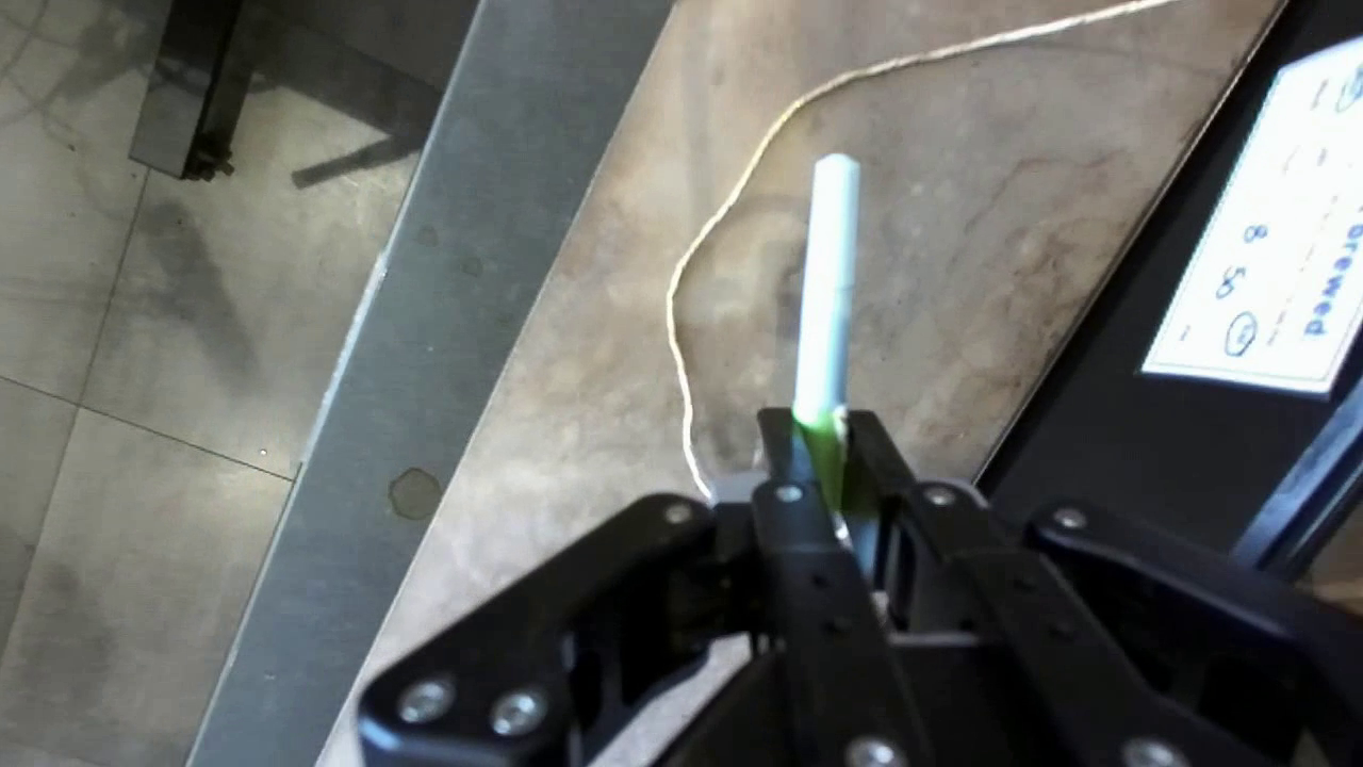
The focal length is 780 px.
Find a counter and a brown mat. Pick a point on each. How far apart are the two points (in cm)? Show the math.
Counter: pixel (510, 213), depth ≈ 23.5 cm
Brown mat: pixel (938, 321), depth ≈ 25.7 cm
Gap in the image plane ≈ 13.9 cm
Depth gap = 25.7 - 23.5 = 2.2 cm
Distance = sqrt(gap in the image plane^2 + depth gap^2) = sqrt(13.9^2 + 2.2^2) = 14.1 cm
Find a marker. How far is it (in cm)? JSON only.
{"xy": [830, 277], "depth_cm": 16.0}
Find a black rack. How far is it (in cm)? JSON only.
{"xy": [1096, 457], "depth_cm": 22.8}
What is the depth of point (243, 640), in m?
0.271
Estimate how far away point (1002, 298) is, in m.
0.256
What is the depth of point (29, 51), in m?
0.931
